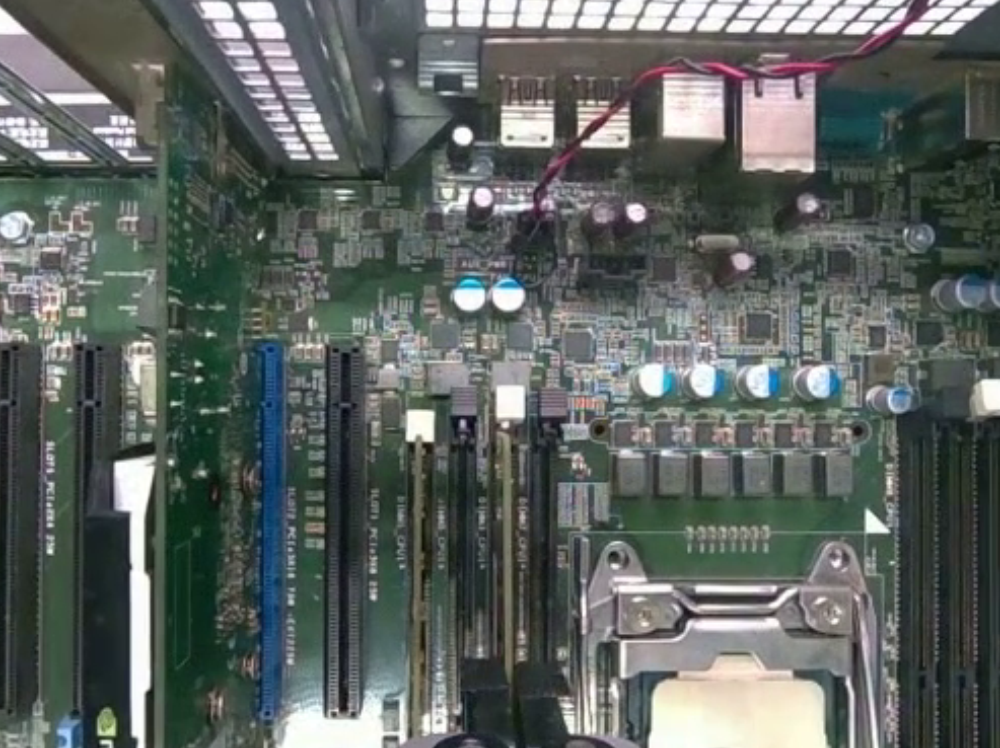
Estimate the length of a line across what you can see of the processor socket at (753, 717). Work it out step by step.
True span ≈ 4.2 cm
Opposite edges: (652, 717), (824, 717)
Span in pixels = 824 - 652 = 172 px
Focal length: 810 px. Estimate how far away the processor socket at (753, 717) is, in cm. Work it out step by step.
Depth = focal length × true span / span in pixels = 810 × 4.2 / 172 = 19.8 cm
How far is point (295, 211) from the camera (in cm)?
20.3
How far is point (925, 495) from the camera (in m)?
0.199
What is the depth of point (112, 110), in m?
0.162
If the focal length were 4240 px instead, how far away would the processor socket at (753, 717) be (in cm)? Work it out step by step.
Depth = focal length × true span / span in pixels = 4240 × 4.2 / 172 = 103.5 cm
